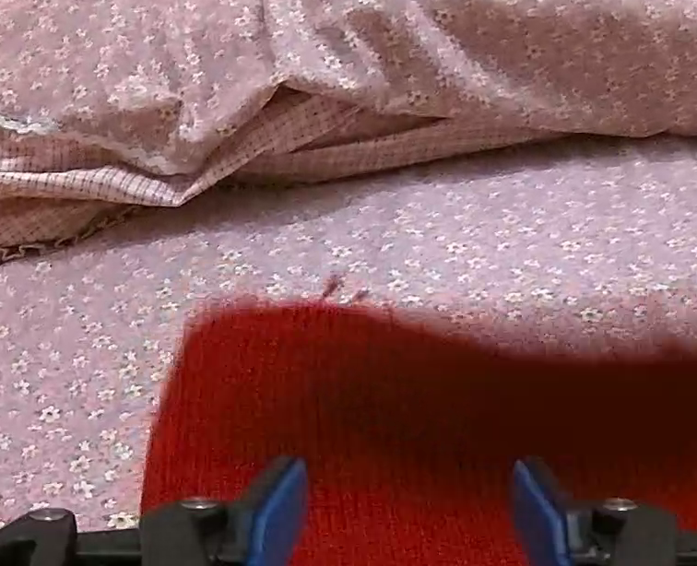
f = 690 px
Find the distance between the point at [53, 277] and the camera. No need to be exact. 438mm
Find the distance between the point at [679, 301] and the camera. No need to be exact. 352mm
Find the distance between the point at [486, 135] and the camera. No need to be exact. 495mm
Find the distance between the point at [621, 60] and the camera. No need to be exact. 467mm
Find the distance between the point at [47, 242] and the camera. No need to be exact. 470mm
Find the distance between the point at [404, 159] and the camera. No need to be exact. 495mm
how far away is the point at [372, 156] from the camera in this shot
No need to be exact. 487mm
